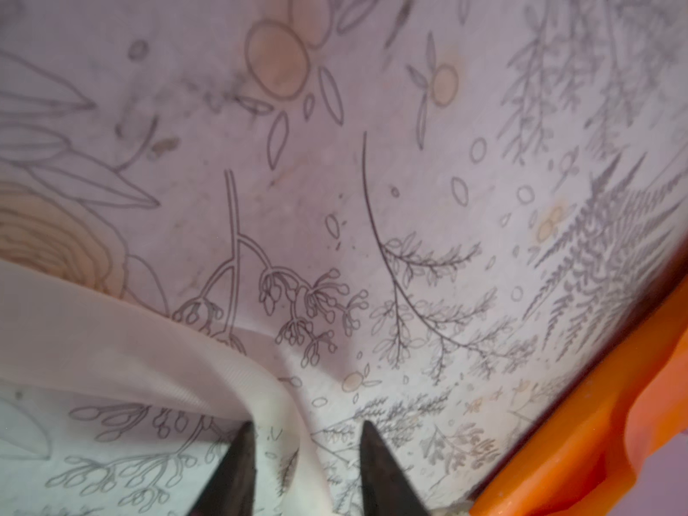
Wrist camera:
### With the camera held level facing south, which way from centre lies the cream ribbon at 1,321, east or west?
east

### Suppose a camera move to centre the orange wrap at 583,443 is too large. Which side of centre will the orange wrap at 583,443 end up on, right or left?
left

